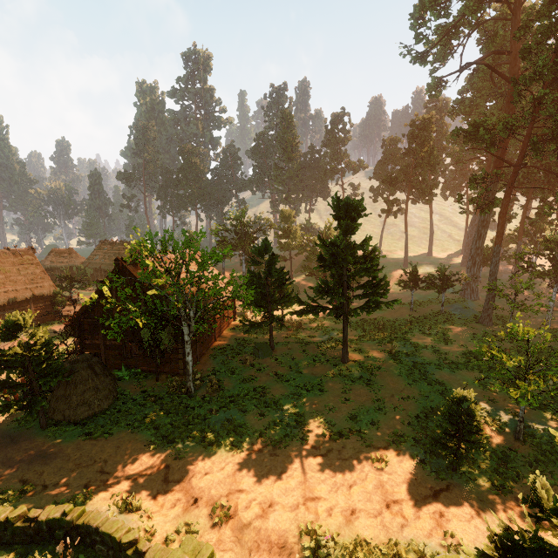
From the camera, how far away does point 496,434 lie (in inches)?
520

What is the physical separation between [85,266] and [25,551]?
175ft

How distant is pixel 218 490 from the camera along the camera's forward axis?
1111 centimetres

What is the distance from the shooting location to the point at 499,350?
1379 centimetres

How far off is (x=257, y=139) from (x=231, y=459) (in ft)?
247

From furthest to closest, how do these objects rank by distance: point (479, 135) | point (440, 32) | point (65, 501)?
point (440, 32)
point (479, 135)
point (65, 501)

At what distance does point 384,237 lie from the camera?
238 ft

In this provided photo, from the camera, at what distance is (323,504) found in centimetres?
1048

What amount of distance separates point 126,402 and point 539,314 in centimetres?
3882

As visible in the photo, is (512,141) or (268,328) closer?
(268,328)

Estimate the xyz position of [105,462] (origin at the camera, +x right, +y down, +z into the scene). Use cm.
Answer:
(-786, 833, 1266)

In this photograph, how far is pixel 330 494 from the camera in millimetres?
10852

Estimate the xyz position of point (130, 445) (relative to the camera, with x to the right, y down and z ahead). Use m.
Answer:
(-7.16, 8.04, 13.44)

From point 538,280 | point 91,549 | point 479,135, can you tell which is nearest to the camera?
point 91,549

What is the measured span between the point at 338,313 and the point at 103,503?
16.3 meters

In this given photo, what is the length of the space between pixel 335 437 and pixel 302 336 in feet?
43.9

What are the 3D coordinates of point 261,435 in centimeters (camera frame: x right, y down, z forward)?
(-85, 778, 1387)

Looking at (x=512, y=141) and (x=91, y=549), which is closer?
(x=91, y=549)

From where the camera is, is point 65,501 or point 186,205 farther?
point 186,205

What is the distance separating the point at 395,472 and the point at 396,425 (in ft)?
9.25

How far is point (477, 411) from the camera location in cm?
1111

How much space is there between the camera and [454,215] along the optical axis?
79125mm

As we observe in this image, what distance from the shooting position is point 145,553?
803 cm
